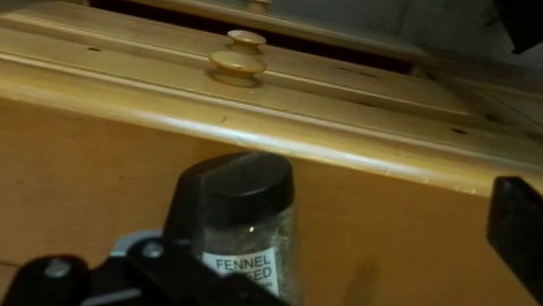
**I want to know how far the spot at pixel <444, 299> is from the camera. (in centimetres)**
25.3 centimetres

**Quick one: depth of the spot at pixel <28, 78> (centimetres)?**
23.3 centimetres

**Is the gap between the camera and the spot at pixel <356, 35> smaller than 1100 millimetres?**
yes

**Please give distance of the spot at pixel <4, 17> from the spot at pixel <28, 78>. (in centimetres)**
31.4 centimetres

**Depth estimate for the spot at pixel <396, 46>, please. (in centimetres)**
81.6 centimetres

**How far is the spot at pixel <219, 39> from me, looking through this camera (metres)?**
0.621 metres

